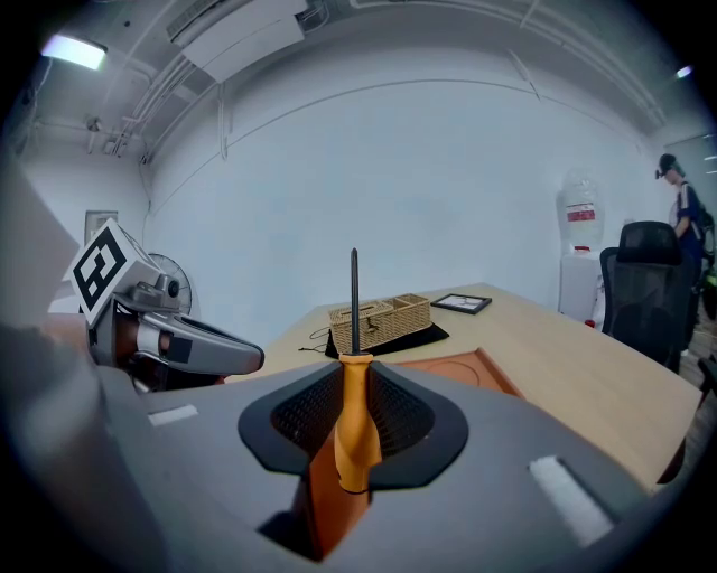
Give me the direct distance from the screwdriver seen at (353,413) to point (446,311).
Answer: Approx. 589 millimeters
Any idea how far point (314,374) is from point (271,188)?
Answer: Approx. 1209 millimeters
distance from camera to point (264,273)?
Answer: Approx. 1043 millimeters
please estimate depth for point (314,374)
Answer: Approx. 87 millimeters
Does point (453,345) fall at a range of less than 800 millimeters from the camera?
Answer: Yes
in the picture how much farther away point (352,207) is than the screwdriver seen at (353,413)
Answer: Approx. 786 millimeters
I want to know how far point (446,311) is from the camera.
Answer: Approx. 588 millimeters
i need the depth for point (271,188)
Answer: Approx. 939 millimeters
